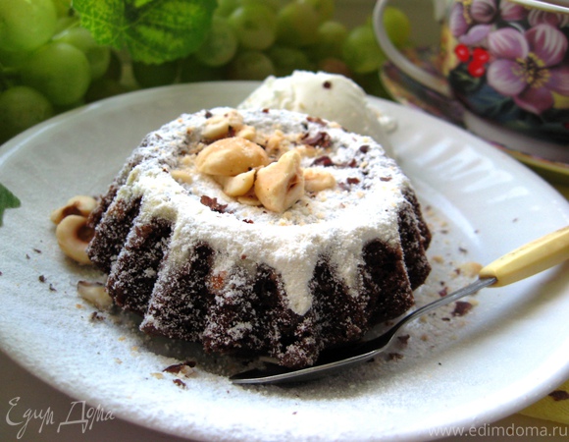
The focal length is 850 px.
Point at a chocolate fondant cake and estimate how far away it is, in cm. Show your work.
Pixel: (261, 235)
Edges: (90, 223), (426, 244)
Size in pixels = √((426 − 90)² + (244 − 223)²) = 337 px
Actual size ≈ 8.7 cm
Depth = focal length × actual size ÷ size in pixels = 850 × 8.7 ÷ 337 = 21.9 cm
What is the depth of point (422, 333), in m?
0.233
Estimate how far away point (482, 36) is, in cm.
28.9
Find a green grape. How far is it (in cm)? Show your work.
Pixel: (58, 73)
Edges: (25, 62), (88, 83)
Size in pixels = √((88 − 25)² + (83 − 62)²) = 66 px
Actual size ≈ 2.1 cm
Depth = focal length × actual size ÷ size in pixels = 850 × 2.1 ÷ 66 = 27.0 cm
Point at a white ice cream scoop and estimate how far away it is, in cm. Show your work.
Pixel: (321, 100)
Edges: (262, 84), (380, 118)
Size in pixels = √((380 − 262)² + (118 − 84)²) = 123 px
Actual size ≈ 4.2 cm
Depth = focal length × actual size ÷ size in pixels = 850 × 4.2 ÷ 123 = 29.0 cm
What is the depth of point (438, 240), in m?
0.275
